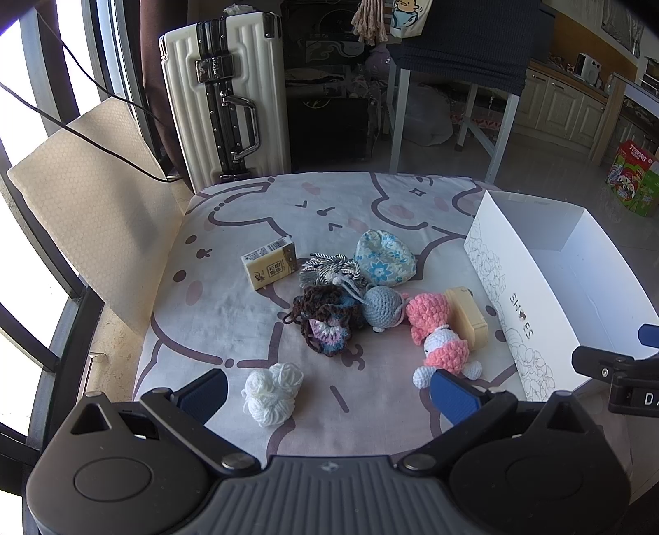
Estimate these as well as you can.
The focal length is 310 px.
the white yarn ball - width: 5.6 centimeters
